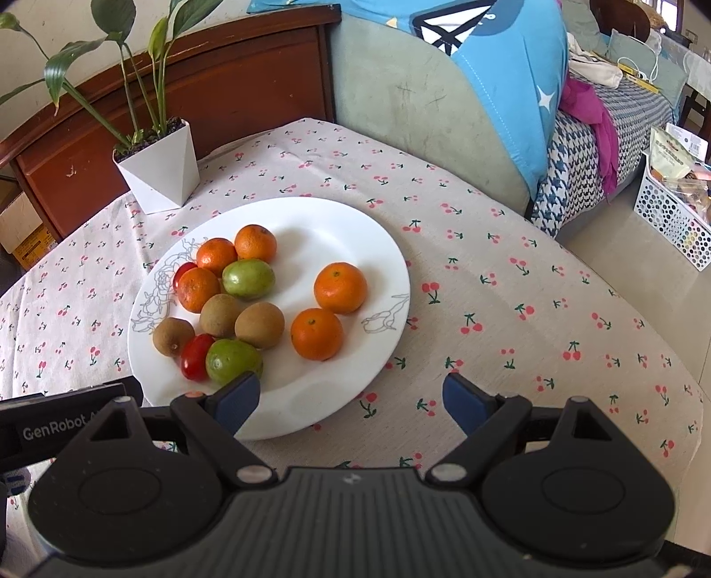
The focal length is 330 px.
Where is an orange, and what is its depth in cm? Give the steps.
Pixel: (317, 330)
Edge pixels: (290, 334), (343, 334)
Size in the image = 343 - 290 = 53 px
Real size ≈ 2.9 cm
Distance from the camera = focal length · real size / size in the image = 330 · 2.9 / 53 = 18.1 cm
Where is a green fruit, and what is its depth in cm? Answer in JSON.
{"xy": [248, 278], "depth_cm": 20.8}
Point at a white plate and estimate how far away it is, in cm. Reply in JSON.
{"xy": [317, 233], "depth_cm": 25.7}
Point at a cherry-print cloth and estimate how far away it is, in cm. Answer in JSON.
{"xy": [505, 310], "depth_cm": 20.7}
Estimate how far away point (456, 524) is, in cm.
4.2
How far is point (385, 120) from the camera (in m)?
0.395
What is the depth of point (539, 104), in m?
0.228
